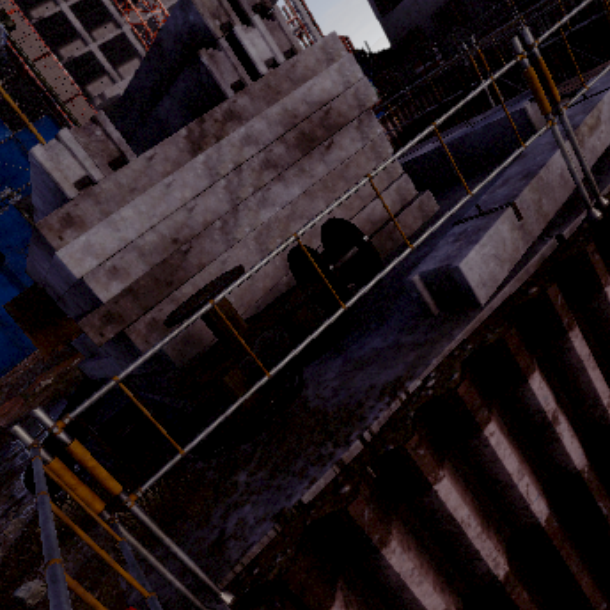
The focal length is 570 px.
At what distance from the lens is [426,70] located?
1624 inches

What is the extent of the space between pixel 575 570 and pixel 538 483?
72 centimetres

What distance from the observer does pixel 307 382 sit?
4.97m

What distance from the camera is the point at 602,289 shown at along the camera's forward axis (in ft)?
13.2

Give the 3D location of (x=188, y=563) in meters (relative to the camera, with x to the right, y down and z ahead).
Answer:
(-0.61, 1.36, 2.88)

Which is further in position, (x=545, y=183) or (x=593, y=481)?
(x=545, y=183)

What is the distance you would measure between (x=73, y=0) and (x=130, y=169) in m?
65.2

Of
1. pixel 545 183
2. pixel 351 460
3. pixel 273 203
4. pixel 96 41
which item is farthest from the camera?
pixel 96 41

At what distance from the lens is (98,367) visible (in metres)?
8.11

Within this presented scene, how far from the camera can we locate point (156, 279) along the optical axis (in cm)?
588

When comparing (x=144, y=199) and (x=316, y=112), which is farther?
(x=316, y=112)

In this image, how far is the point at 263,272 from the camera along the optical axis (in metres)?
6.32

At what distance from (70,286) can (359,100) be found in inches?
153

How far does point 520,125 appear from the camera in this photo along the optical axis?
7.12 meters

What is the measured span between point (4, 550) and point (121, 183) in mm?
4051

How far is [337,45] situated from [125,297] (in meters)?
3.80

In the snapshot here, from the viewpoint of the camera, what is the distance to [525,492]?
11.8ft

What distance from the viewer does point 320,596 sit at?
9.51 ft

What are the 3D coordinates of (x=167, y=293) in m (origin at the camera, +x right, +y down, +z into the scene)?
(-1.37, -0.08, 5.91)

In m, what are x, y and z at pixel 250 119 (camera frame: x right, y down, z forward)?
(-0.55, -1.93, 6.41)

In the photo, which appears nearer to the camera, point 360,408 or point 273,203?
point 360,408

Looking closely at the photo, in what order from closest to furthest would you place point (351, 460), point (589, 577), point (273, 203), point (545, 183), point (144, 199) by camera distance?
point (351, 460)
point (589, 577)
point (545, 183)
point (144, 199)
point (273, 203)

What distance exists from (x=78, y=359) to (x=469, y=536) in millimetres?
18018
